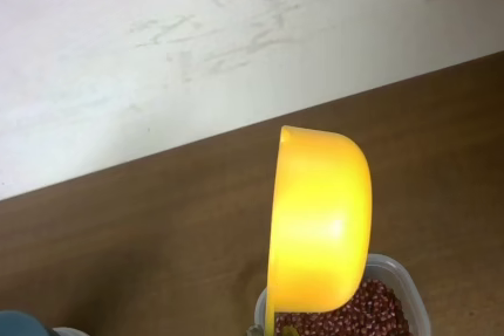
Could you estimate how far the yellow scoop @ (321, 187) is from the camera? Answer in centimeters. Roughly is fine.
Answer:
Approx. 10 cm
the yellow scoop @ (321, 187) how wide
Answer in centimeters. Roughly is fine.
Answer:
Approx. 3 cm
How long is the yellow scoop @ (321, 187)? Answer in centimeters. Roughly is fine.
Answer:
Approx. 5 cm
